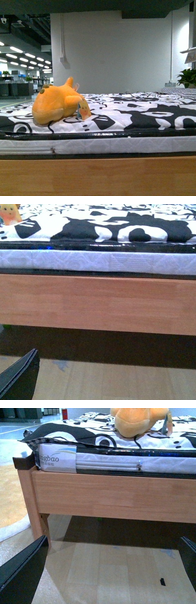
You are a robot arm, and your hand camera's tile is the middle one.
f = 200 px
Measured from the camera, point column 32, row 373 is 8.8 cm away.
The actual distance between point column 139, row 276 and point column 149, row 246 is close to 7.5 cm.
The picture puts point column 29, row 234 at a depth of 54.2 cm.
